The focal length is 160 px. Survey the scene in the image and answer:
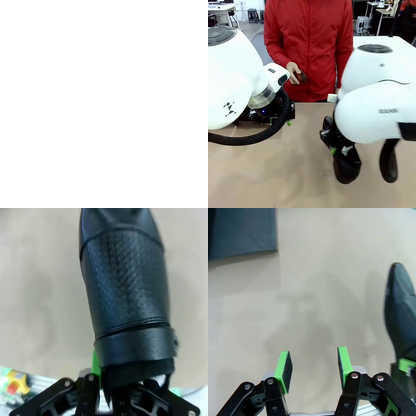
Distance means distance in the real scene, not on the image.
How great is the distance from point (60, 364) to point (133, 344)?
264 millimetres

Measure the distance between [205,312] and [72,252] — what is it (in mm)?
258

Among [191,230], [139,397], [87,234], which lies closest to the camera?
[139,397]

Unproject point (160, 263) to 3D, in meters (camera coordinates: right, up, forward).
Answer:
(0.042, 0.037, 0.110)

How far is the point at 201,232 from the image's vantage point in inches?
8.31

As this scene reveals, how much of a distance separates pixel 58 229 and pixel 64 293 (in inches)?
4.50

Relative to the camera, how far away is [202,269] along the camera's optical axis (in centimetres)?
23.0

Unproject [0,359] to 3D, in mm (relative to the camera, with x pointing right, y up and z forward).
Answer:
(-275, -126, 339)

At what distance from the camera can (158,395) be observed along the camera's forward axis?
8.1 centimetres

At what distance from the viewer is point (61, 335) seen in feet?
0.963

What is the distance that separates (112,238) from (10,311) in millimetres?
282

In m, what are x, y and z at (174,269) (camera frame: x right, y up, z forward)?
(0.117, 0.071, 0.237)

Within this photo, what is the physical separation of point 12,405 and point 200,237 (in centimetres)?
89.1

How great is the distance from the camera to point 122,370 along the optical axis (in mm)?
94

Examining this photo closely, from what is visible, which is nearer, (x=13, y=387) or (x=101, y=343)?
(x=101, y=343)

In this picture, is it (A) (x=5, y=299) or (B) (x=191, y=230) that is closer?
(B) (x=191, y=230)

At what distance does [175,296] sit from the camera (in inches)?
9.84

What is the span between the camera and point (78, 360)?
30.6cm

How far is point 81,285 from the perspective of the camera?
262mm

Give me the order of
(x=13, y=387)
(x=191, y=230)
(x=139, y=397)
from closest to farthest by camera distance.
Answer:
(x=139, y=397) < (x=191, y=230) < (x=13, y=387)

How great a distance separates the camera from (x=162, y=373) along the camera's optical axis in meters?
0.090

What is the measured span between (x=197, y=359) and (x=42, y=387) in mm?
539

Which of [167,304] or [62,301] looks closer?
[167,304]
